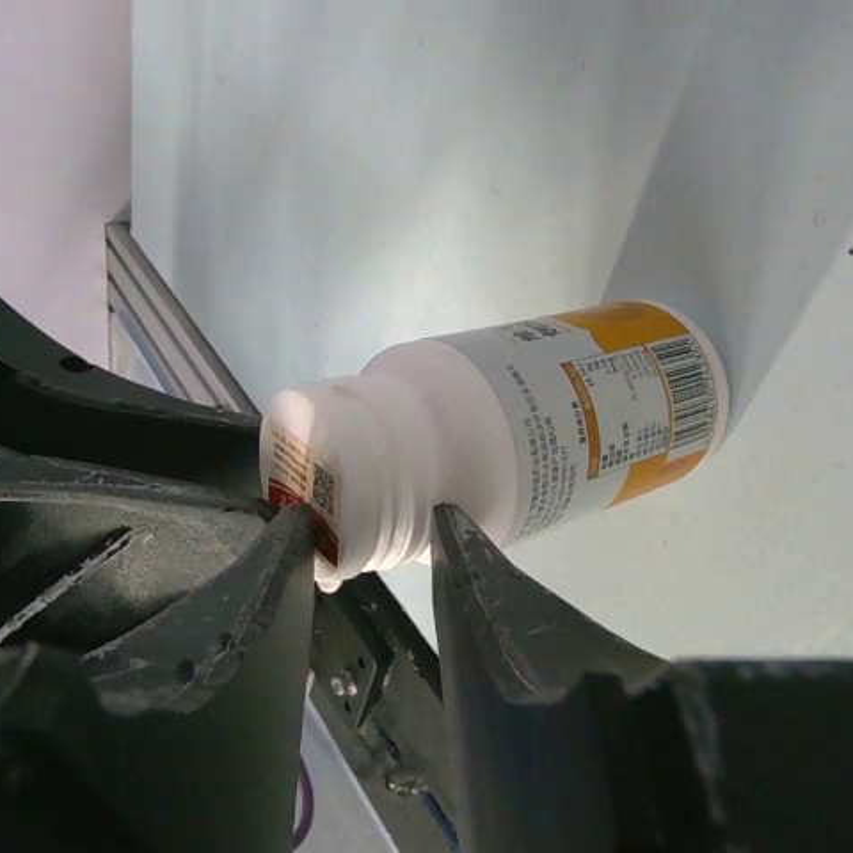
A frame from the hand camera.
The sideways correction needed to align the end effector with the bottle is 3cm to the right.
